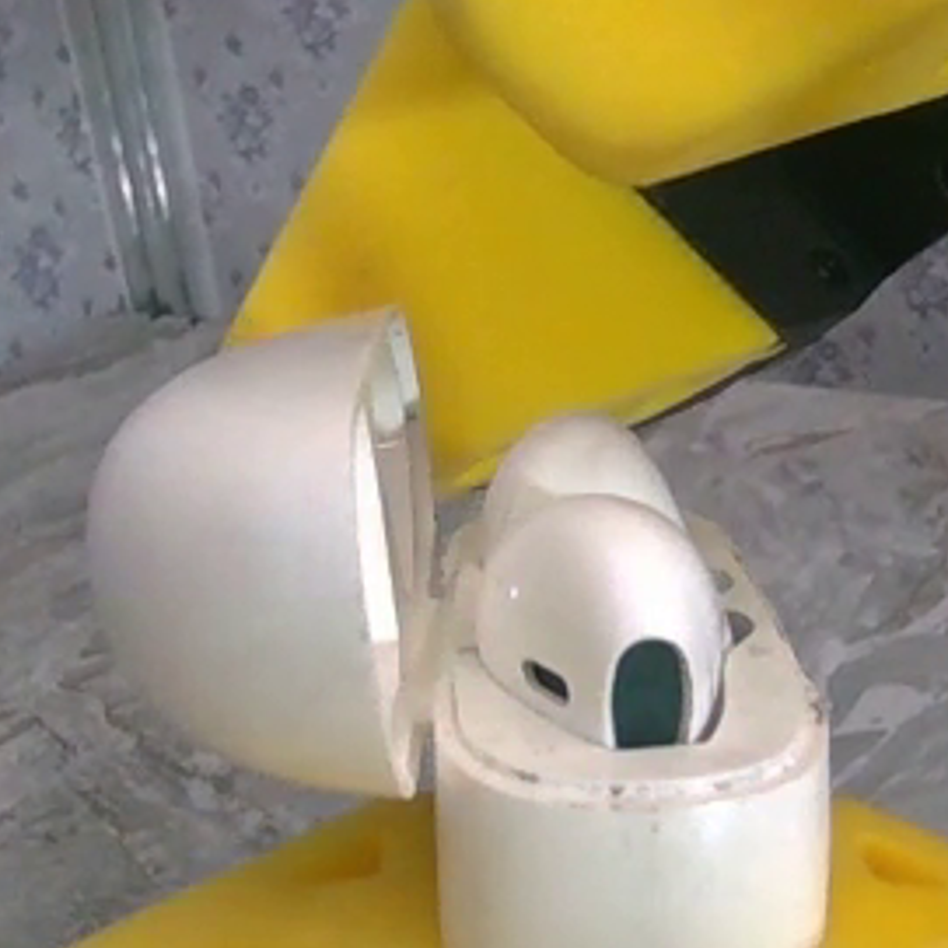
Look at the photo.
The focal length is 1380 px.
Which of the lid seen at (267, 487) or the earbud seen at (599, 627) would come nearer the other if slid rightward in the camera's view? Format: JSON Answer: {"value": "the lid"}
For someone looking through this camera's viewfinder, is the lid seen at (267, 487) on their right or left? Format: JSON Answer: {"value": "left"}
